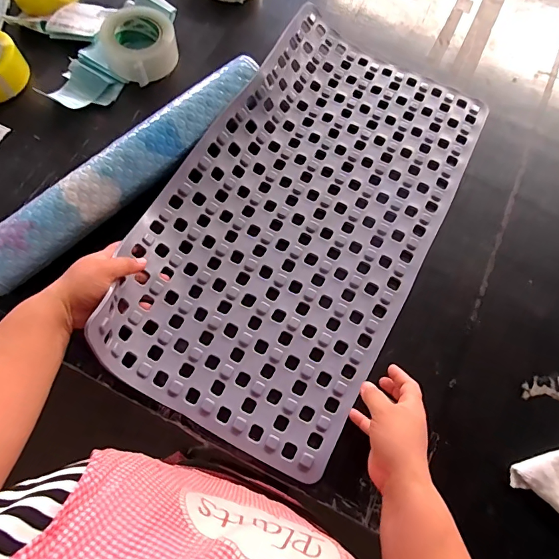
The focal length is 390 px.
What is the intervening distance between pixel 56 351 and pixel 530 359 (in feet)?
1.987

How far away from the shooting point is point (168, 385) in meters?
0.503

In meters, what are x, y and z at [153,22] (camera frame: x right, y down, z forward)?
(-0.226, -0.458, 0.699)

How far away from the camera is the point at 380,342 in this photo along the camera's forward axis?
53.8 cm

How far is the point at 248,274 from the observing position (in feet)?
1.845

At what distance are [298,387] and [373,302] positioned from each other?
296 mm

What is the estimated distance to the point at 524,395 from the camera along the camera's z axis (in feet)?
1.717

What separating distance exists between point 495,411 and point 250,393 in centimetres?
32.1

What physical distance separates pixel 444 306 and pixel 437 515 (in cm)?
28.1

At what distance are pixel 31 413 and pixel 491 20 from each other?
100.2 centimetres

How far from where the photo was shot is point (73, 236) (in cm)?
53.9

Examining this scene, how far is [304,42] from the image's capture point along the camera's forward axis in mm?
684

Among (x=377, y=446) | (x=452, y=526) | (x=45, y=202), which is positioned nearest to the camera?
(x=452, y=526)

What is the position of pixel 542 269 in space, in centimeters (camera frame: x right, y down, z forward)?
(39.0, -1.4, 58.4)

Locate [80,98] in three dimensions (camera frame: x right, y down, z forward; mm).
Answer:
(-343, -312, 669)

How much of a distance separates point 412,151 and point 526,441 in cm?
45.4

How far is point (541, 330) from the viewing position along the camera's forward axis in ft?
1.813

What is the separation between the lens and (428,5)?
78.3cm

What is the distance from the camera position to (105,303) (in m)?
0.450

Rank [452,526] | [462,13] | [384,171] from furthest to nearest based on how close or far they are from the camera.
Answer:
[462,13] → [384,171] → [452,526]

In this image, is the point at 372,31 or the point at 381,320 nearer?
the point at 381,320

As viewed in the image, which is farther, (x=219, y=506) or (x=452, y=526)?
(x=452, y=526)

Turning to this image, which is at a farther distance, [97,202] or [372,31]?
[372,31]
